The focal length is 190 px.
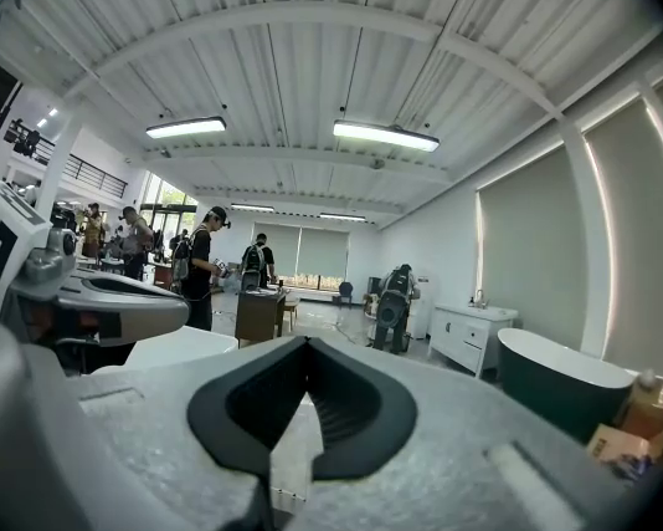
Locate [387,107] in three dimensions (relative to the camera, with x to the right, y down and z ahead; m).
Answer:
(0.652, -1.653, 1.578)

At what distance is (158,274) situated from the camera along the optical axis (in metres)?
3.165

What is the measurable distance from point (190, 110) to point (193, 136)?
0.595 meters

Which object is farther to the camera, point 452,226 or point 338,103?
point 452,226

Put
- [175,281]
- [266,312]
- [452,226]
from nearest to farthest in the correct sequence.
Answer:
[175,281] < [266,312] < [452,226]

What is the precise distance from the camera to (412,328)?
3374 mm

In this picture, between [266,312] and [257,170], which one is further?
[257,170]

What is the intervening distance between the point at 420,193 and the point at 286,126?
2916 millimetres

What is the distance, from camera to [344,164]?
2.471 metres

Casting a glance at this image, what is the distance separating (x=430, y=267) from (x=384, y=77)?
3203mm

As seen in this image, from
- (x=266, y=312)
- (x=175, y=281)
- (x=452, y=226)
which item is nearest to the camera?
(x=175, y=281)

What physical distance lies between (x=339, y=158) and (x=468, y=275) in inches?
101.71

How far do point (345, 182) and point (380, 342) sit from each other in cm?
287.4

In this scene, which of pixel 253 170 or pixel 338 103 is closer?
pixel 338 103

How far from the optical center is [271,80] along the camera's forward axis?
1244 millimetres

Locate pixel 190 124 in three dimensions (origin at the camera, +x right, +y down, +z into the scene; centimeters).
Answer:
(-152.7, -152.9, 137.5)

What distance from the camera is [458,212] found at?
2798 millimetres

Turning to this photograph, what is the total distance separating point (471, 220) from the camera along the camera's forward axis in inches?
99.58

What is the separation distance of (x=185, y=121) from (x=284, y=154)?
1.407 metres

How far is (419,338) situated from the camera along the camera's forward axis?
10.912 ft

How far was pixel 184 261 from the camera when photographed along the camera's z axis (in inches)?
48.35

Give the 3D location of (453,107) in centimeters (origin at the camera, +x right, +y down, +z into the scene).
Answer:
(134.3, -159.2, 140.5)

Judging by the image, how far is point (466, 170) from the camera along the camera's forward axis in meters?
2.264
